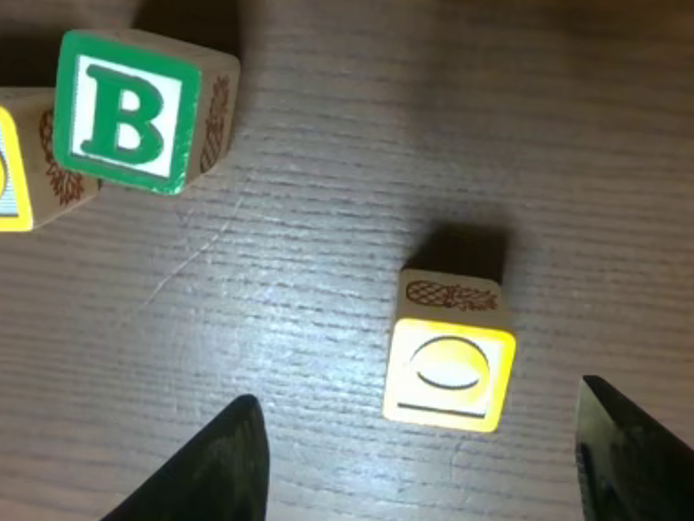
If the camera were pointing due south, would the green block located at (144, 104) be east or west of the yellow block located at (452, 359)?
East.
Pushing the yellow block located at (452, 359) over toward the green block located at (144, 104): left or right, camera view?
Left.
